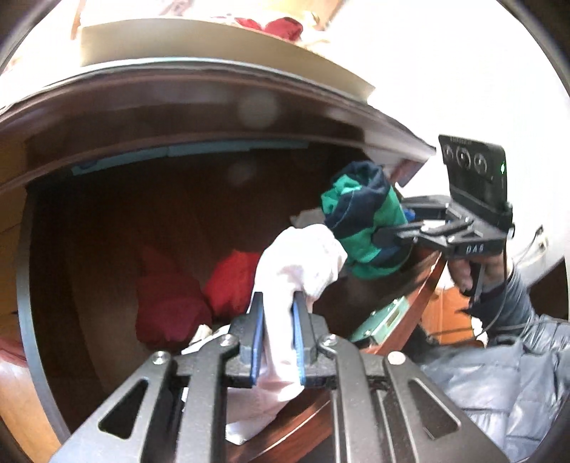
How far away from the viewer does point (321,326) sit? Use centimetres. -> 8.9 cm
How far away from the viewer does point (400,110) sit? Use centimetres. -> 66.8 cm
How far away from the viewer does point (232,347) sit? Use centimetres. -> 7.2 cm
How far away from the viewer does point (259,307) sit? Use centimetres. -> 10.0 cm
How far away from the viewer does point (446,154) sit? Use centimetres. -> 17.6 cm
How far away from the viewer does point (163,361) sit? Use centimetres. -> 6.1 cm
